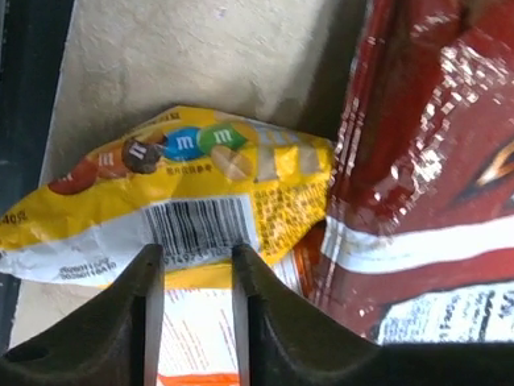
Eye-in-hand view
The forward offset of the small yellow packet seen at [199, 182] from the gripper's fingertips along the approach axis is 10 mm.
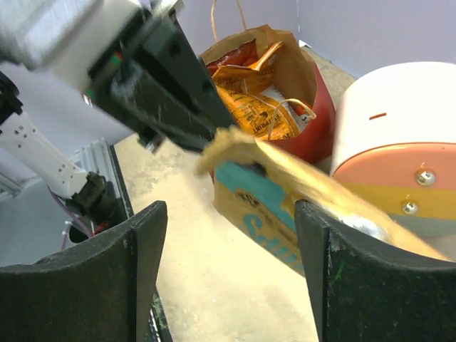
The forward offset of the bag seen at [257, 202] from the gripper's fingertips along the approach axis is 63 mm.
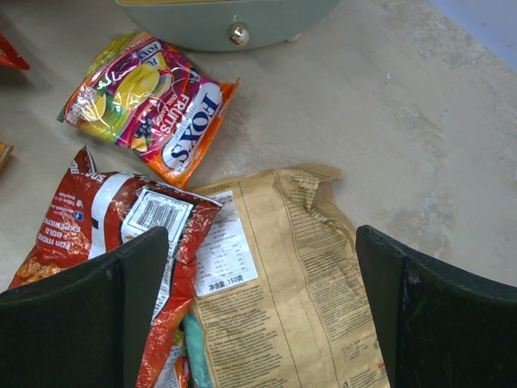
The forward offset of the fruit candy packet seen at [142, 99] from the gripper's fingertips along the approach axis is 195 mm.
